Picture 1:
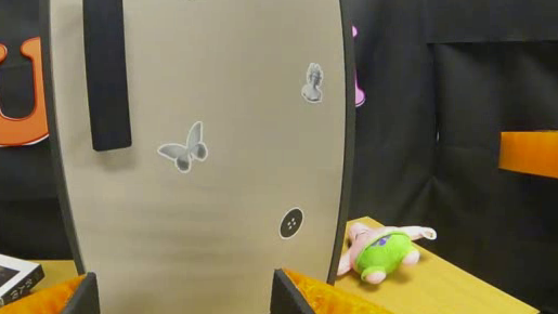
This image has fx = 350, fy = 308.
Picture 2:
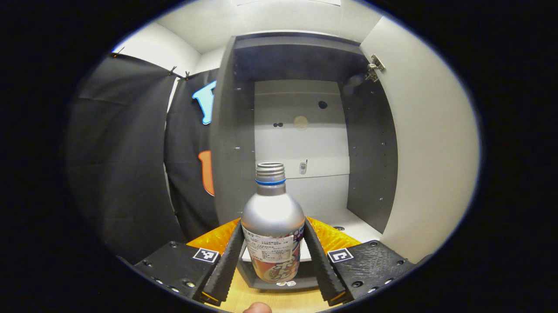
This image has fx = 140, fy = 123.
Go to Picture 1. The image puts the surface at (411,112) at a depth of 105.7 centimeters.
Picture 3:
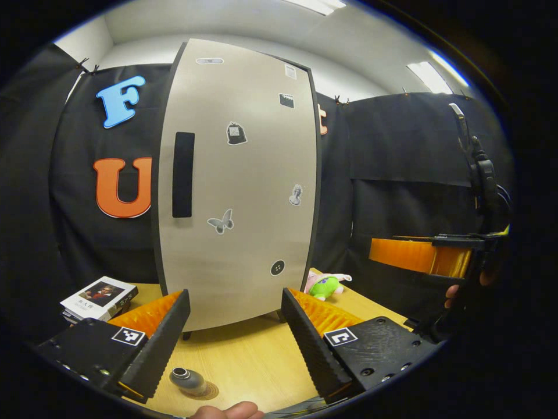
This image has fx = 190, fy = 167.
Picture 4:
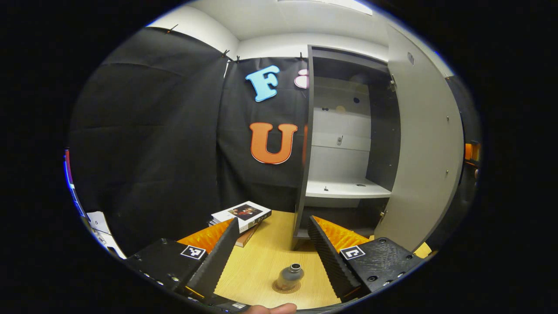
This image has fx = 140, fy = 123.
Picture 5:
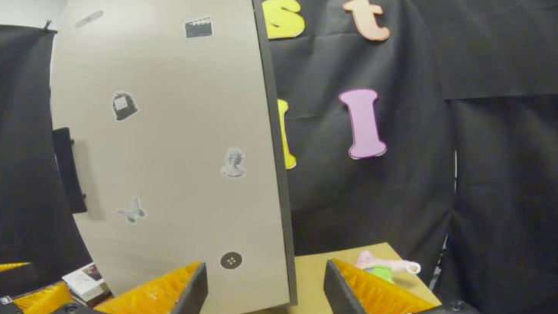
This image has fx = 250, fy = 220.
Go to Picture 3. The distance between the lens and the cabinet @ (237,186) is 29.8 centimeters.
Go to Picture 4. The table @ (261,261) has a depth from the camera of 38.2 centimeters.
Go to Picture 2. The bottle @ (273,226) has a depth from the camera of 9.3 centimeters.
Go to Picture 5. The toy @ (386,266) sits 54.3 centimeters from the camera.
